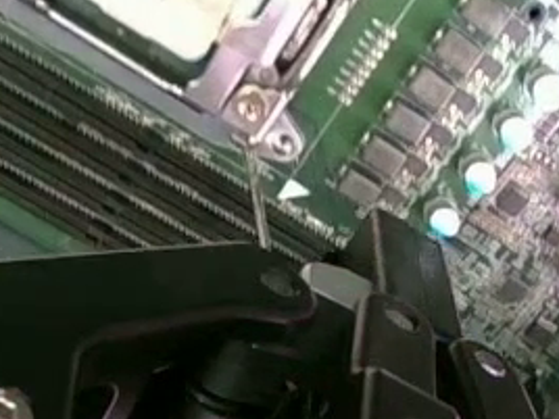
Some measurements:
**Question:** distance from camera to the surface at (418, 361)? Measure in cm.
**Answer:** It's roughly 11.0 cm from the lens.

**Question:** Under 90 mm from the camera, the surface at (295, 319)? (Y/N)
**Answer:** N

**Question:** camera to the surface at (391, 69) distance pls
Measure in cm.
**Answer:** That's 20.7 cm.

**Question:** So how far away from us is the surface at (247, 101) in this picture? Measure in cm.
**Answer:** Close to 20.9 cm.

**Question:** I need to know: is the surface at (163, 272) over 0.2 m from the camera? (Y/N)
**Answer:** N

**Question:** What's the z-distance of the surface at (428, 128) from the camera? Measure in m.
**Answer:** Roughly 0.207 m.

